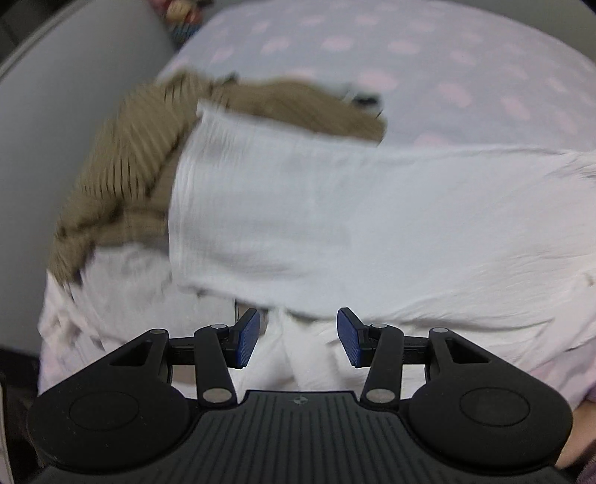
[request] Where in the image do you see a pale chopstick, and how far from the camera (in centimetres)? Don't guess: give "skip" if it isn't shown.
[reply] skip
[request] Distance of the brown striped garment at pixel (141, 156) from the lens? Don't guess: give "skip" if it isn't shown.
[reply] 25.9 cm
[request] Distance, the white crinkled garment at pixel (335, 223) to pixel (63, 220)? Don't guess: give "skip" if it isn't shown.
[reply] 37.7 cm
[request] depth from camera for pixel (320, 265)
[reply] 32.2 cm
